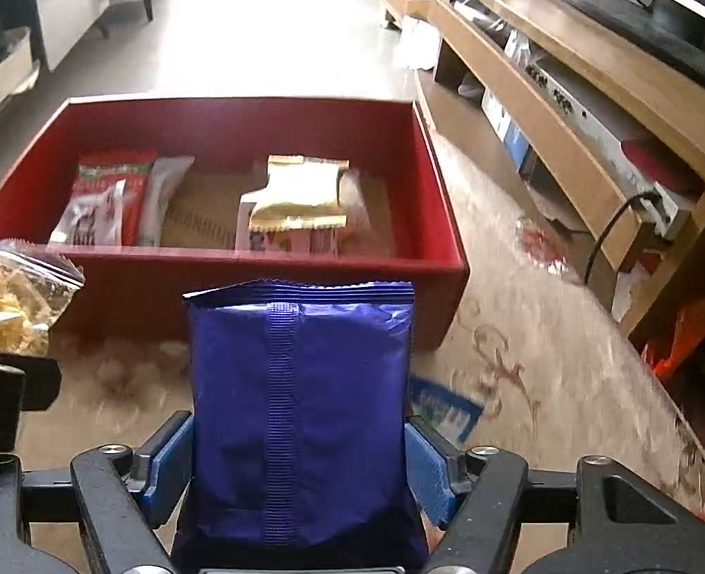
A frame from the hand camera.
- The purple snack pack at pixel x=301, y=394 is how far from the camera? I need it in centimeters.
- Close to 12.4 cm.
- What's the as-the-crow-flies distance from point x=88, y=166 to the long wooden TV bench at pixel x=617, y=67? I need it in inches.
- Best guess: 18.4 in.
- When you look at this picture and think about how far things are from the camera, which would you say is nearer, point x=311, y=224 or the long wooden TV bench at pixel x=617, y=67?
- Looks like point x=311, y=224.
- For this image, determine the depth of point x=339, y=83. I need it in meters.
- Roughly 1.208 m.
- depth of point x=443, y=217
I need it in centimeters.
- It's 28.5 cm away.
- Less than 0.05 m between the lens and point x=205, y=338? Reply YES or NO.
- NO
